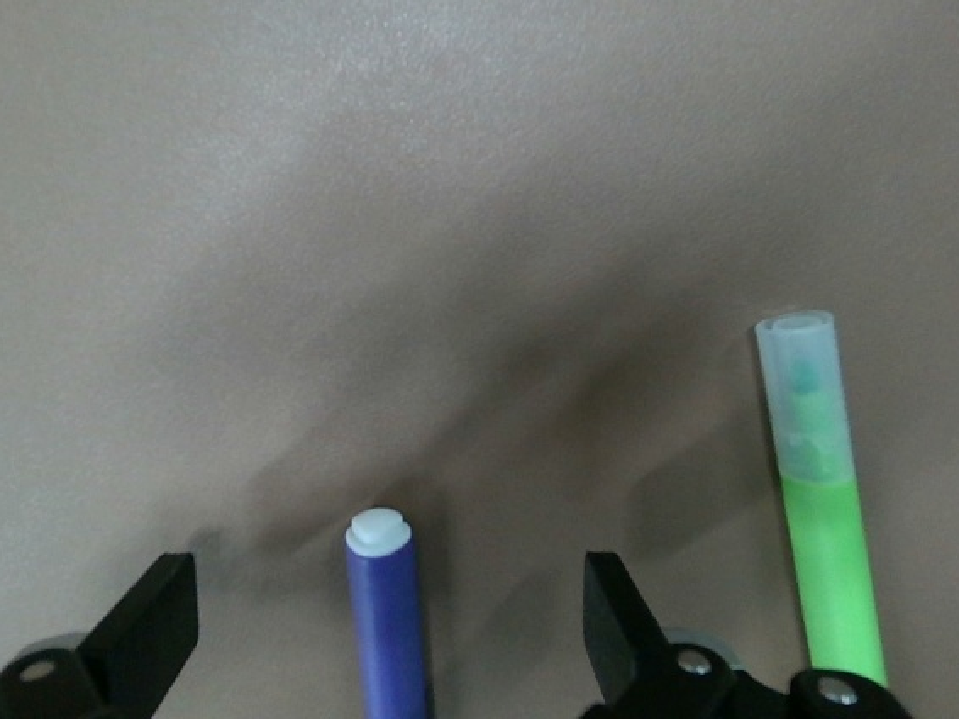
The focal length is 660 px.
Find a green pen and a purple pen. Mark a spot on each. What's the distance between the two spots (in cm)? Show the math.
Green pen: pixel (825, 535), depth ≈ 14.7 cm
Purple pen: pixel (388, 635), depth ≈ 15.4 cm
Difference in the image plane ≈ 10.2 cm
Depth difference = 15.4 - 14.7 = 0.7 cm
Total distance = sqrt(difference in the image plane^2 + depth difference^2) = sqrt(10.2^2 + 0.7^2) = 10.2 cm
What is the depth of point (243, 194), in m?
0.140
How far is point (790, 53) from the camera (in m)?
0.132
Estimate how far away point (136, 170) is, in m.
0.139
